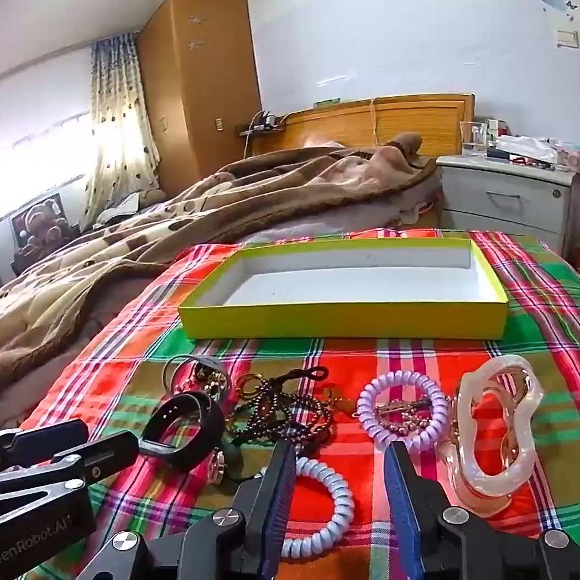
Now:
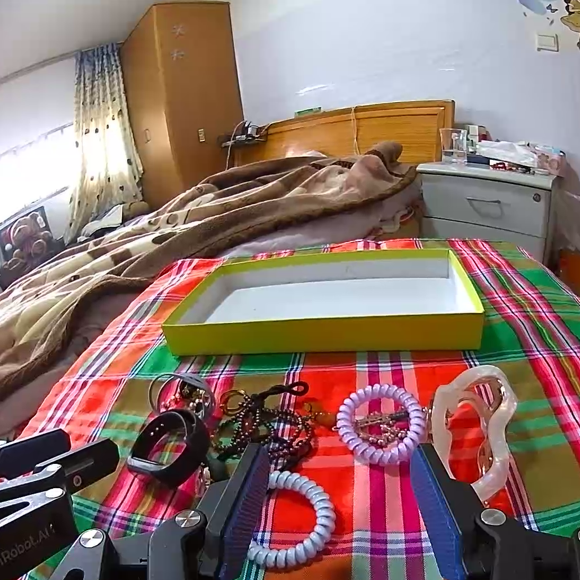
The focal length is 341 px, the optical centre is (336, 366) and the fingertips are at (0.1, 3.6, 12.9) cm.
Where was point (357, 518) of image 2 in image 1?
[376, 508]
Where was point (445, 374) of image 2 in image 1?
[468, 363]
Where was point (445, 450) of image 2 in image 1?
[470, 440]
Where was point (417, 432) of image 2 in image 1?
[440, 421]
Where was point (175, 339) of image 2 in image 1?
[191, 321]
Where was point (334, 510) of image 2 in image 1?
[353, 499]
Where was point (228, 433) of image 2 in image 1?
[244, 417]
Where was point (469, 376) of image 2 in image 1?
[494, 365]
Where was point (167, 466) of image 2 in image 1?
[179, 450]
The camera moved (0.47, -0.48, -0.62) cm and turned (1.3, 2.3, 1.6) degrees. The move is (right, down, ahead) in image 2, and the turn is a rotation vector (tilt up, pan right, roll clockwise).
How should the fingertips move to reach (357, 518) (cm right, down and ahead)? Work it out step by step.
In image 1: (376, 508)
Lens distortion: too large to triangulate
Depth by eye ≈ 15.9 cm
Right of the camera ≈ 1.0 cm
Down from the camera ≈ 7.6 cm
Offset = (right, down, depth) − fingertips = (1.0, 7.6, 15.9) − (0.1, 3.6, 12.9) = (0.9, 4.0, 3.0) cm
If I closed now, would that point be between the fingertips? no
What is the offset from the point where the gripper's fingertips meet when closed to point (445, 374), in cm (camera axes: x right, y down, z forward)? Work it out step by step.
In image 1: (468, 363)
Lens distortion: small
Corrected for the turn = (468, 363) rotated by (-1.3, -2.3, -1.6) degrees = (452, 367)
Shift in x = 452 − 445 = 7 px, too small to triangulate
Depth by eye ≈ 24.1 cm
Right of the camera ≈ 8.0 cm
Down from the camera ≈ 0.5 cm
Offset = (right, down, depth) − fingertips = (8.0, 0.5, 24.1) − (0.1, 3.6, 12.9) = (7.9, -3.1, 11.2) cm
If I closed now, would that point be between the fingertips? no
